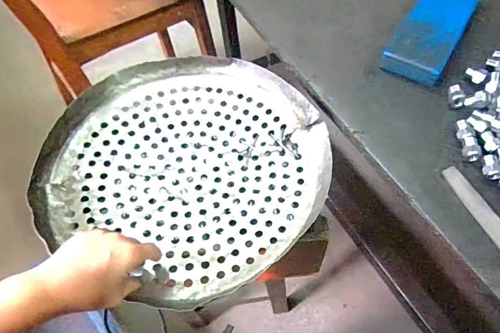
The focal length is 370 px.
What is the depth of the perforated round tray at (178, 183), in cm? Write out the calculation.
Opposite edges: (29, 180), (331, 180)
Actual size ≈ 42.7 cm
Size in pixels = 331 - 29 = 302 px
Distance = focal length * actual size / size in pixels = 370 * 42.7 / 302 = 52.3 cm
